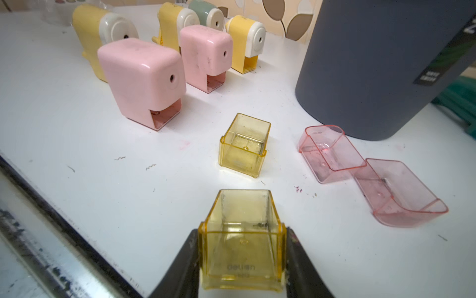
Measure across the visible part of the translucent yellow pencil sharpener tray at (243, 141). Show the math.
True span ~ 6.8 cm
Edge pixels: (235, 170), (252, 117)
Apparent span = sqrt((252 - 235)**2 + (170 - 117)**2) = 56 px
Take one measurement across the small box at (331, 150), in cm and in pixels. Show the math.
True span ~ 6.2 cm
Edge pixels: (309, 166), (348, 139)
Apparent span = sqrt((348 - 309)**2 + (166 - 139)**2) = 47 px
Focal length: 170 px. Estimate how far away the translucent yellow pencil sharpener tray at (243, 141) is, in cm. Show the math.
Depth = focal length * true span / apparent span = 170 * 6.8 / 56 = 20.6 cm
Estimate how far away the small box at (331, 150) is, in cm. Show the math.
Depth = focal length * true span / apparent span = 170 * 6.2 / 47 = 22.4 cm
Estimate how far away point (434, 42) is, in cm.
16.4
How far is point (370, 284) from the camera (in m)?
0.132
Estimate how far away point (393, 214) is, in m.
0.166
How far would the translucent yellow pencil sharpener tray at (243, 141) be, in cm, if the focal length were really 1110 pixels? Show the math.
Depth = focal length * true span / apparent span = 1110 * 6.8 / 56 = 134.8 cm
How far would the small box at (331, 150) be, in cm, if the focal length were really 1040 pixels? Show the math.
Depth = focal length * true span / apparent span = 1040 * 6.2 / 47 = 137.2 cm
